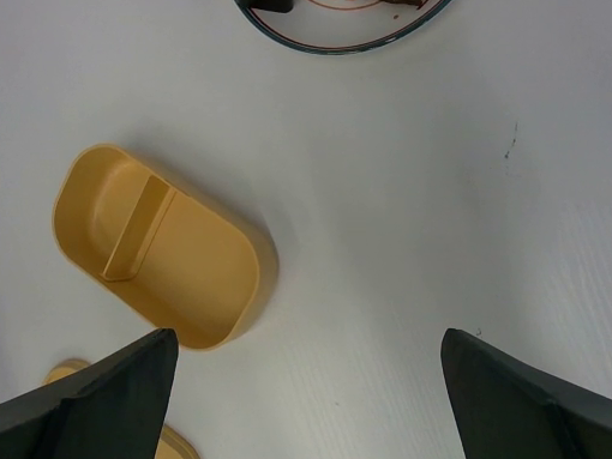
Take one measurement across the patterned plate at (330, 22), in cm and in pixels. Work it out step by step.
Actual span ≈ 12.7 cm
Edge pixels: (250, 20), (427, 20)
Span in pixels = 427 - 250 = 177 px
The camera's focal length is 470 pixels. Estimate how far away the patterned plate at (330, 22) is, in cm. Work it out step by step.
Depth = focal length · actual span / span in pixels = 470 · 12.7 / 177 = 33.7 cm
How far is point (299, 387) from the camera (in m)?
0.369
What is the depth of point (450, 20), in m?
0.318
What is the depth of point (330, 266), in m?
0.355
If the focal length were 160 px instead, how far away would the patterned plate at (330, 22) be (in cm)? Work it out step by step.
Depth = focal length · actual span / span in pixels = 160 · 12.7 / 177 = 11.5 cm
